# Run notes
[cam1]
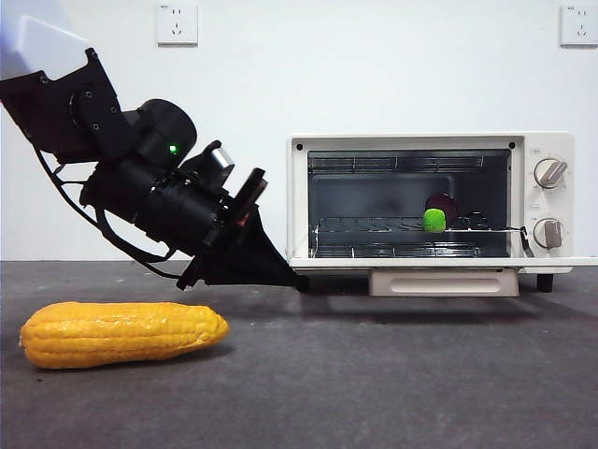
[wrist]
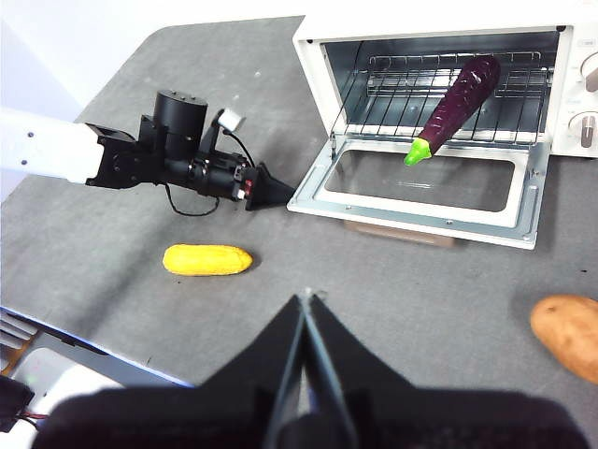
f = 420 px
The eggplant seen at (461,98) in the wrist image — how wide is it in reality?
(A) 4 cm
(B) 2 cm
(A) 4 cm
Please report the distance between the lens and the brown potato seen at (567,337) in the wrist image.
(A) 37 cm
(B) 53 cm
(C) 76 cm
(A) 37 cm
